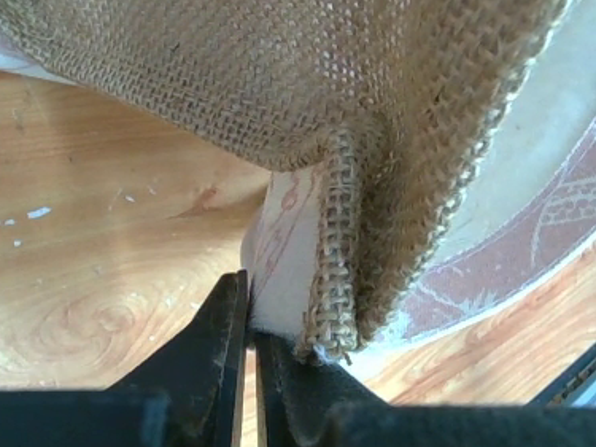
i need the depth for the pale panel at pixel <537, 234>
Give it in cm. About 20.4 centimeters
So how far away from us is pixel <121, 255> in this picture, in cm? About 23.8 centimeters
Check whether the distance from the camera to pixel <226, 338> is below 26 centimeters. Yes
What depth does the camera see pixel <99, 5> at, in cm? About 14.7 centimeters
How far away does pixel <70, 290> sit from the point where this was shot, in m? About 0.222 meters
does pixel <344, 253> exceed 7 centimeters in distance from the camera Yes
